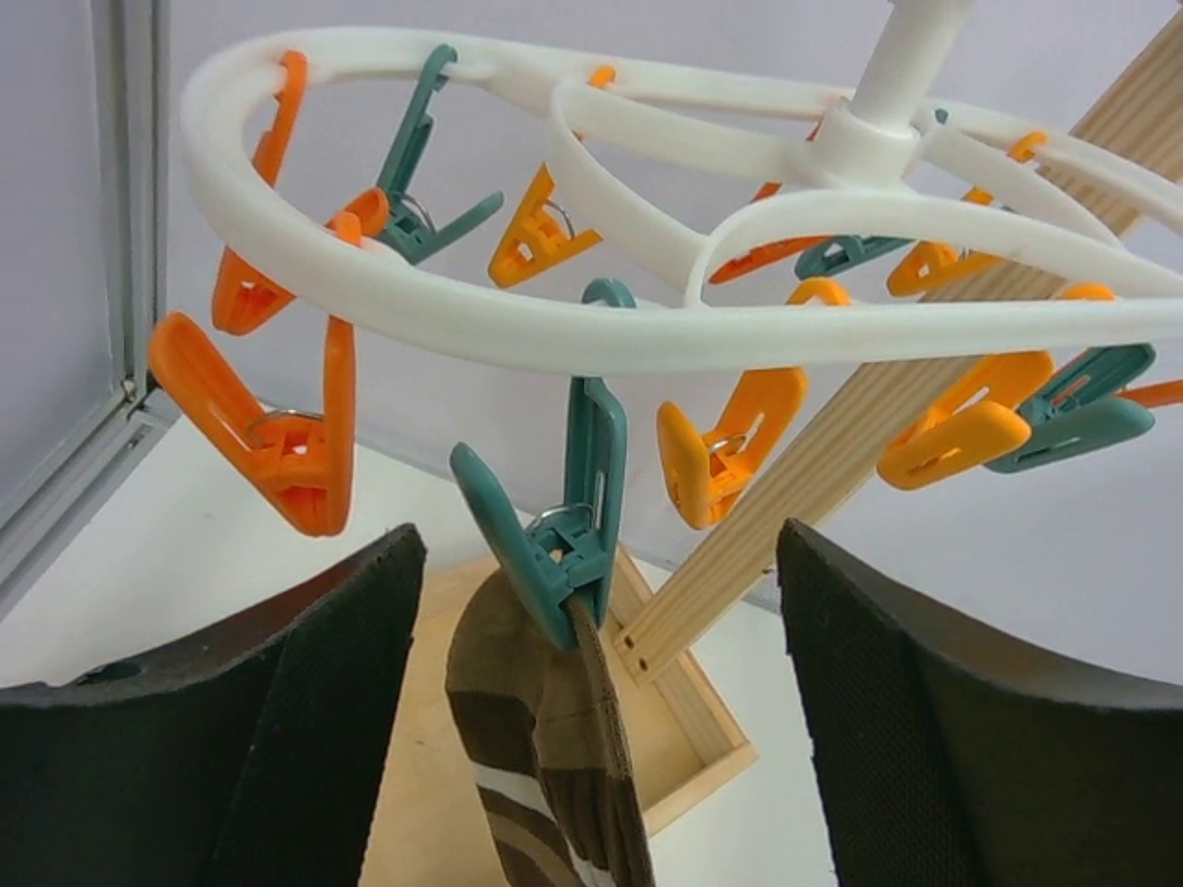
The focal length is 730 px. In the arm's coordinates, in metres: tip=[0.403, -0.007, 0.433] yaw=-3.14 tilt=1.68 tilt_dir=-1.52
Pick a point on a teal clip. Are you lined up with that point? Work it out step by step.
Teal clip: pixel (561, 568)
Where the gripper would land if lowered vertically: (593, 536)
Gap right in the picture ≈ -0.004 m
Gap up in the picture ≈ -0.005 m
Picture right, in the arm's axes = (cos(yaw), sin(yaw)) = (cos(-3.14), sin(-3.14)) = (-1.000, -0.002)
Picture up, in the arm's axes = (-sin(yaw), cos(yaw)) = (0.002, -1.000)
Move = gap right × picture right + gap up × picture up = -0.004 × (-1.000, -0.002) + (-0.005) × (0.002, -1.000) = (0.004, 0.005) m
Goal = tip + move = (0.403, -0.007) + (0.004, 0.005) = (0.407, -0.002) m
Distance to move = √(0.004² + 0.005²) = 0.006 m
Lined up (within 0.02 m)? 0.006 < 0.02, so yes
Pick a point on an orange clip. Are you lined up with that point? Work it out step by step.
Orange clip: pixel (292, 453)
Where the gripper would land if lowered vertically: (593, 536)
Gap right in the picture ≈ -0.063 m
Gap up in the picture ≈ 0.022 m
Picture right, in the arm's axes = (cos(yaw), sin(yaw)) = (cos(-3.14), sin(-3.14)) = (-1.000, -0.002)
Picture up, in the arm's axes = (-sin(yaw), cos(yaw)) = (0.002, -1.000)
Move = gap right × picture right + gap up × picture up = -0.063 × (-1.000, -0.002) + 0.022 × (0.002, -1.000) = (0.063, -0.022) m
Goal = tip + move = (0.403, -0.007) + (0.063, -0.022) = (0.466, -0.029) m
Distance to move = √(0.063² + (-0.022)²) = 0.067 m
Lined up (within 0.02 m)? 0.067 ≥ 0.02, so no
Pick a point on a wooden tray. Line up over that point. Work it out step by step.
Wooden tray: pixel (429, 839)
Where the gripper would land if lowered vertically: (593, 536)
Gap right in the picture ≈ 0.062 m (measured parallel to the ground, though from here the point appears left of the landing spot)
Gap up in the picture ≈ 0.068 m (measured parallel to the ground, though from here the point appears below the landing spot)
Picture right, in the arm's axes = (cos(yaw), sin(yaw)) = (cos(-3.14), sin(-3.14)) = (-1.000, -0.002)
Picture up, in the arm's axes = (-sin(yaw), cos(yaw)) = (0.002, -1.000)
Move = gap right × picture right + gap up × picture up = 0.062 × (-1.000, -0.002) + 0.068 × (0.002, -1.000) = (-0.062, -0.068) m
Goal = tip + move = (0.403, -0.007) + (-0.062, -0.068) = (0.341, -0.075) m
Distance to move = √((-0.062)² + (-0.068)²) = 0.092 m
Lined up before moving (within 0.02 m)? 0.092 ≥ 0.02, so no
